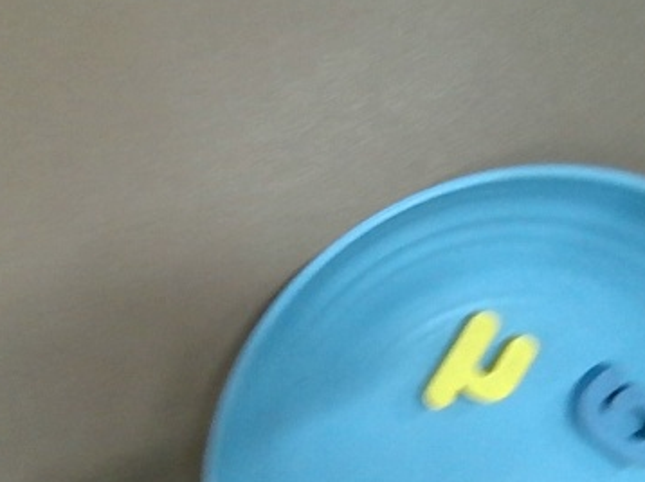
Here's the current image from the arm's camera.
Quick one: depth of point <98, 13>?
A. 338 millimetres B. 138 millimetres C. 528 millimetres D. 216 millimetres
D
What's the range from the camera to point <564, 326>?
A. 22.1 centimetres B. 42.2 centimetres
A
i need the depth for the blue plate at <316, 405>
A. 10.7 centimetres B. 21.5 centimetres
B
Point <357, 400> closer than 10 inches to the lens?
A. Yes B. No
A
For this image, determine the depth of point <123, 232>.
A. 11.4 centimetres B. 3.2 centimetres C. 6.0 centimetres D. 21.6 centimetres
D
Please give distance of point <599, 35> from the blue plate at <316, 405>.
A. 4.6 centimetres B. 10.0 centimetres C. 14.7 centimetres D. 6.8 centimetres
C
